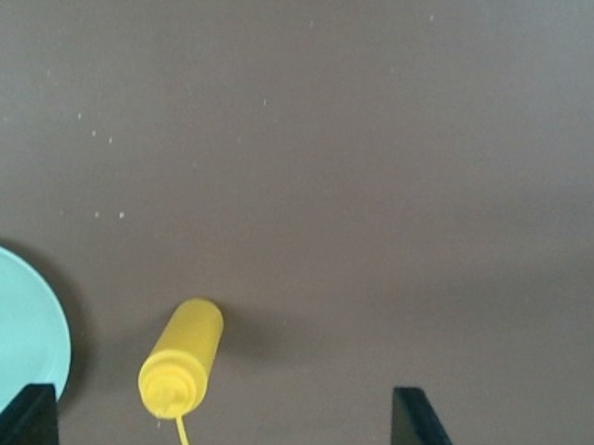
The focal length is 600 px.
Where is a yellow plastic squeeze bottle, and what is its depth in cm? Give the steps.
Location: (175, 375)
Edges: (140, 391), (203, 396)
Size in pixels = √((203 - 140)² + (396 - 391)²) = 63 px
Real size ≈ 4.3 cm
Depth = focal length · real size / size in pixels = 600 · 4.3 / 63 = 41.0 cm
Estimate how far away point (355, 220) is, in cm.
53.0
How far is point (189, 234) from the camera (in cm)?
53.8
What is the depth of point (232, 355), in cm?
55.0
